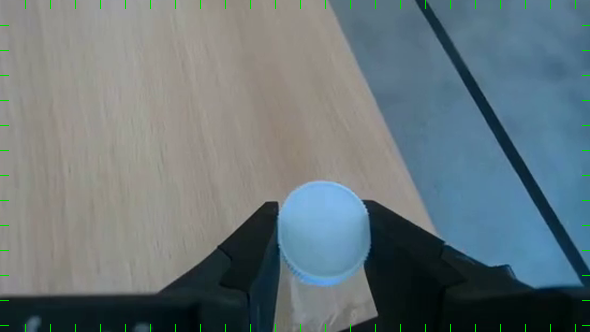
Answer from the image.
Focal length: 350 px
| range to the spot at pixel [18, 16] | 178 mm |
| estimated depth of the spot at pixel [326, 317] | 153 mm |
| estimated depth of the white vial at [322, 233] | 96 mm |
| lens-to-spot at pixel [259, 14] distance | 216 mm |
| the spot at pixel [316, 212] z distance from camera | 98 mm |
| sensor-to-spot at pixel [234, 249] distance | 72 mm |
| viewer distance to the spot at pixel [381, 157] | 195 mm |
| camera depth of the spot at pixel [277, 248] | 87 mm |
